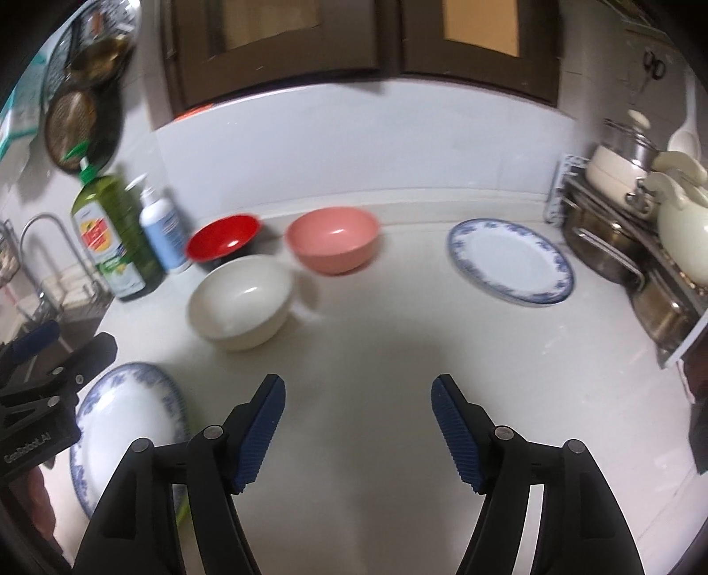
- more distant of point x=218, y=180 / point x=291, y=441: point x=218, y=180
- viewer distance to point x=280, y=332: 30.1 cm
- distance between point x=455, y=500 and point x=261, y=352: 24.1 cm
